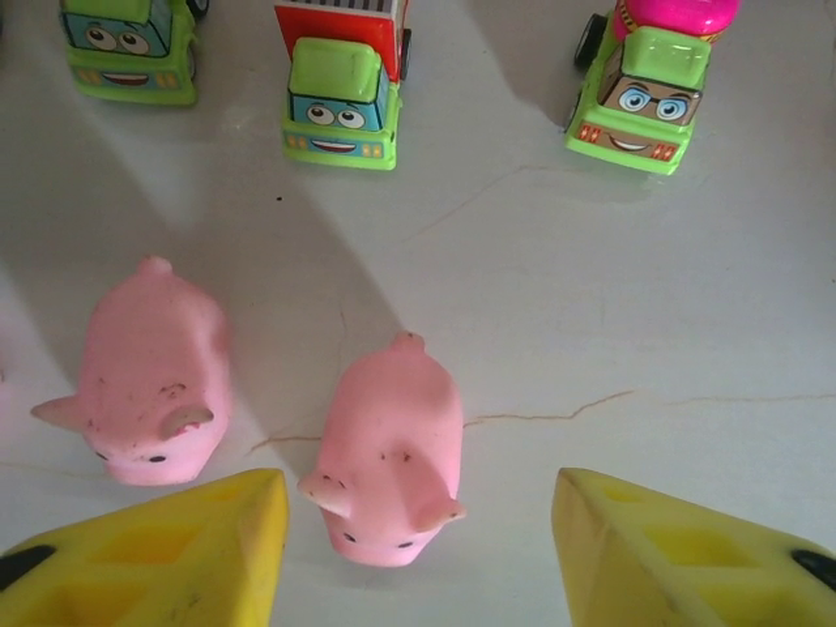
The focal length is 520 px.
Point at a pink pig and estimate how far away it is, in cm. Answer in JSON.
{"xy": [389, 452], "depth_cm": 10.3}
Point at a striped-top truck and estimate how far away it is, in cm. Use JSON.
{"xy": [337, 98], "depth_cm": 11.5}
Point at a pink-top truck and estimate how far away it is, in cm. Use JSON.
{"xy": [645, 90], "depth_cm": 11.7}
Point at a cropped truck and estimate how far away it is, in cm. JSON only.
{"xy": [131, 46], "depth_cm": 12.3}
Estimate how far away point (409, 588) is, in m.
0.122
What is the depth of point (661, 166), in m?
0.132
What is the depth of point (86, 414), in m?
0.101
